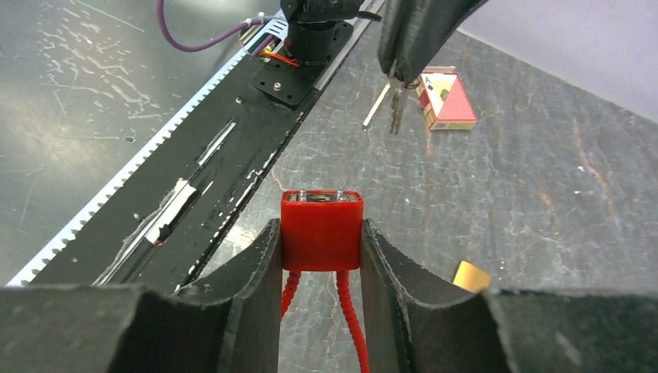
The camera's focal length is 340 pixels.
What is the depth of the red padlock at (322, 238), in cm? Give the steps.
True span ≈ 3.3 cm
Endpoints: (322, 190), (322, 270)
Span in the image = 270 − 190 = 80 px
Depth = focal length × true span ÷ span in the image = 340 × 3.3 ÷ 80 = 14.0 cm
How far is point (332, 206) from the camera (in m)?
0.131
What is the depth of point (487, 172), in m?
0.449
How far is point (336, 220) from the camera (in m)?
0.132
